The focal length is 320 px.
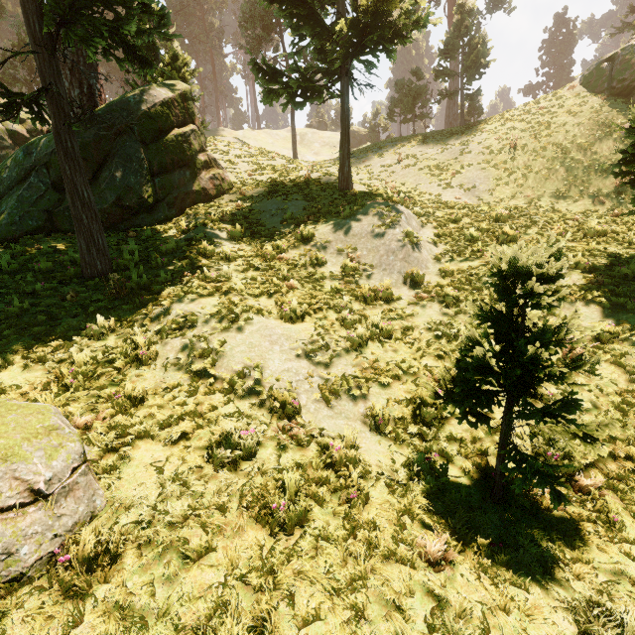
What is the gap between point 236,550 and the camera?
315 cm

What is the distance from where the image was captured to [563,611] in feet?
10.1

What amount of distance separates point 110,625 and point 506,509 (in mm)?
4642

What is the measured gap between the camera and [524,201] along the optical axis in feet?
60.4

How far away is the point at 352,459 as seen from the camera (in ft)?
14.5

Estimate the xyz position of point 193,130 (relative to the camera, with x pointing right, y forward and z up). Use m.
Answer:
(-5.97, 15.34, 9.04)

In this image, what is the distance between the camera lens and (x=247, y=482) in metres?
3.96

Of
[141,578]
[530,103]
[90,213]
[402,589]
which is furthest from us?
[530,103]

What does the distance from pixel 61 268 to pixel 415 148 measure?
2565 centimetres

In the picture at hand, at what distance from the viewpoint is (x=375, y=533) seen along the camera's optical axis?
136 inches

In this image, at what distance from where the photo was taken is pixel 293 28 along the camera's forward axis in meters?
15.1

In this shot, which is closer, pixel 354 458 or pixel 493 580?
pixel 493 580

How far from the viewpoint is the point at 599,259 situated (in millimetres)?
9469

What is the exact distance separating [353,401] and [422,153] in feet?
80.6

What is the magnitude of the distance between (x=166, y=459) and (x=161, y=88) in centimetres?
1595

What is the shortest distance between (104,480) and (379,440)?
3985 millimetres

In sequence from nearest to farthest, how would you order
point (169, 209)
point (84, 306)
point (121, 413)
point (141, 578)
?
point (141, 578) < point (121, 413) < point (84, 306) < point (169, 209)

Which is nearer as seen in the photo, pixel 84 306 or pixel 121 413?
pixel 121 413

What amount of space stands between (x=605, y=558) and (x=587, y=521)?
21.8 inches

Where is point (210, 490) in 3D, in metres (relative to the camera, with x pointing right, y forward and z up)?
(-1.28, 3.81, -2.08)

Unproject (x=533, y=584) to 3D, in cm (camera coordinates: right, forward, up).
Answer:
(227, 334, -281)

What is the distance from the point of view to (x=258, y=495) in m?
3.72

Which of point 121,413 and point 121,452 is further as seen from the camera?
point 121,413
